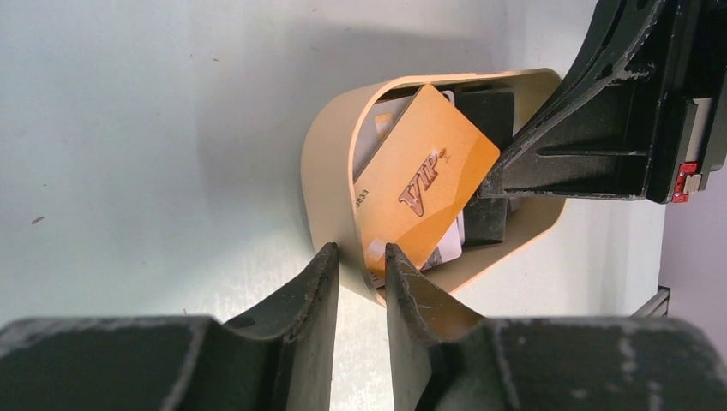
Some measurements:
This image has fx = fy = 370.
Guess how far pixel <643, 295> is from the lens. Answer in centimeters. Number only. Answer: 56.9
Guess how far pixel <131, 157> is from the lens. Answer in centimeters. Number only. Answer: 12.6
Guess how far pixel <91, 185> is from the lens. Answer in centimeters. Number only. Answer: 12.0
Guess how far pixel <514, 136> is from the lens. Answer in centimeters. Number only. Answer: 20.1
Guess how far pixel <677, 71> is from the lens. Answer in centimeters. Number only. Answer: 16.7
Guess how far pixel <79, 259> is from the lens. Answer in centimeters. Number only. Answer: 12.0
